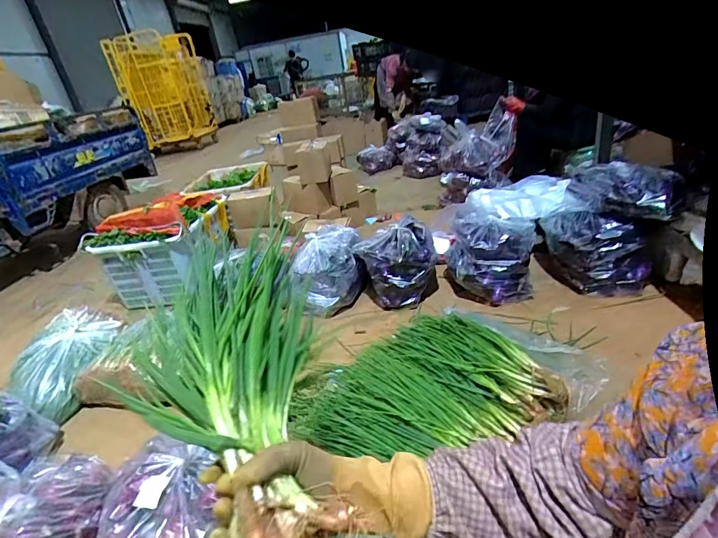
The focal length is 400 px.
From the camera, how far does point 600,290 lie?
1437 millimetres

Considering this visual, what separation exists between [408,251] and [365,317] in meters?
0.317

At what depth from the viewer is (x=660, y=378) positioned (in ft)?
0.859

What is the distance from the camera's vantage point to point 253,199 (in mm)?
2276

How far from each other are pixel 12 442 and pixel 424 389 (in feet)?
3.698

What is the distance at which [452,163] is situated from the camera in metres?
2.133

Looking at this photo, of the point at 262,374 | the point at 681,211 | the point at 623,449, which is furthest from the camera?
the point at 681,211

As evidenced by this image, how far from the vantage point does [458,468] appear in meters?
0.359

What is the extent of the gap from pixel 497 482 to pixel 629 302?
1.367m

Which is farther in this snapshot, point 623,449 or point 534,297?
point 534,297

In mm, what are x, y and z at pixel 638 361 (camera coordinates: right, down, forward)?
(820, 271, 1168)

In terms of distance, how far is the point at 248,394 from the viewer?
36.1 cm

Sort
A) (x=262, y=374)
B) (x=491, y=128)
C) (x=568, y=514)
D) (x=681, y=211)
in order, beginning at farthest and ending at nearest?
(x=491, y=128) > (x=681, y=211) > (x=262, y=374) > (x=568, y=514)

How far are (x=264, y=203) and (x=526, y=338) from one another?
5.663ft

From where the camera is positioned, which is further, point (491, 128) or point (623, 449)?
point (491, 128)

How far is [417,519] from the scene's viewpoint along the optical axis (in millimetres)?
340

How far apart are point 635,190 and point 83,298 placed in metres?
2.504

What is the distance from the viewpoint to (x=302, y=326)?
4.986 ft

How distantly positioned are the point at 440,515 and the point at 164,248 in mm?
1728

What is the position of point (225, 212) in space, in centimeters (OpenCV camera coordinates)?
(-75.0, -31.7, 223.9)

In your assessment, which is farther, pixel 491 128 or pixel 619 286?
pixel 491 128

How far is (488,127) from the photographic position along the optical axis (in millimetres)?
2328

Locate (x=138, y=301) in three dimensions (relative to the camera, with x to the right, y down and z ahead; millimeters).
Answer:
(-1078, 157, 1952)
